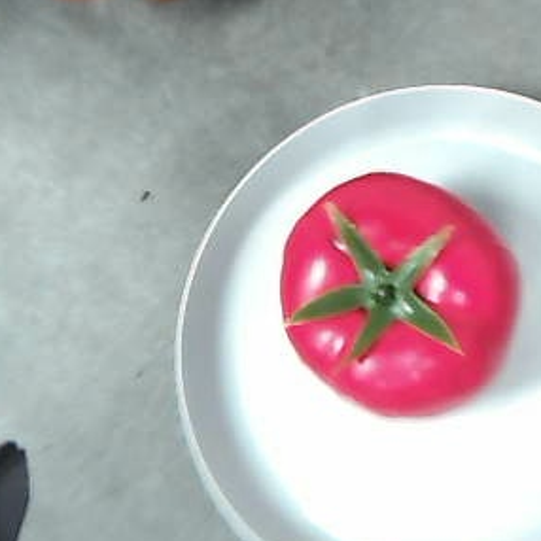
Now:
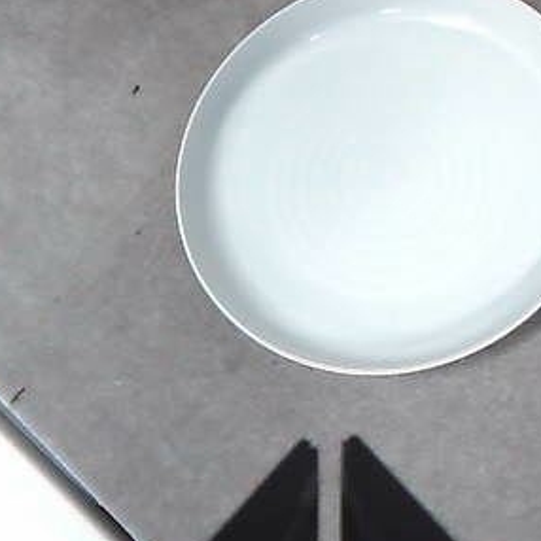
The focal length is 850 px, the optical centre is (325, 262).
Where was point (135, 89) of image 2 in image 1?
[144, 196]
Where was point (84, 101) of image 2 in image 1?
[87, 206]
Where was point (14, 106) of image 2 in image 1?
[13, 206]
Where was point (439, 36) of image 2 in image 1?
[498, 163]
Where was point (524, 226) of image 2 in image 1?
out of view
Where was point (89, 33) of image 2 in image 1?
[97, 123]
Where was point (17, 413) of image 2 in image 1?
out of view
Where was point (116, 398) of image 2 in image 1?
out of view
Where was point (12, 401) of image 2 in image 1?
out of view
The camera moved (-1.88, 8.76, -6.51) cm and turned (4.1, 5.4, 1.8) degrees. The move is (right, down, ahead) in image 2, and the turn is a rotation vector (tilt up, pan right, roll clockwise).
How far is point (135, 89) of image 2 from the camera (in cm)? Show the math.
Match in image 1: (144, 196)
Lens distortion: small
Without the rotation = (144, 196) rotated by (-4.1, -5.4, -1.8) degrees = (58, 263)
Parallax in y = 263 - 89 = 174 px
Pixels from centre = 263 - 262 = 1 px
Depth = (focal length * move down - pixels from centre * move ahead) / parallax = (850 * 8.76 - 1 * (-6.51)) / 174 = (7446 - (-6.51)) / 174 = 7452.51 / 174 = 42.8 cm
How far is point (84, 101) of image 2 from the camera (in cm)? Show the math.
Match in image 1: (87, 206)
Lens distortion: small
Without the rotation = (87, 206) rotated by (-4.1, -5.4, -1.8) degrees = (-2, 275)
Parallax in y = 275 - 101 = 174 px
Pixels from centre = 275 - 262 = 13 px
Depth = (focal length * move down - pixels from centre * move ahead) / parallax = (850 * 8.76 - 13 * (-6.51)) / 174 = (7446 - (-84.63)) / 174 = 7530.63 / 174 = 43.3 cm
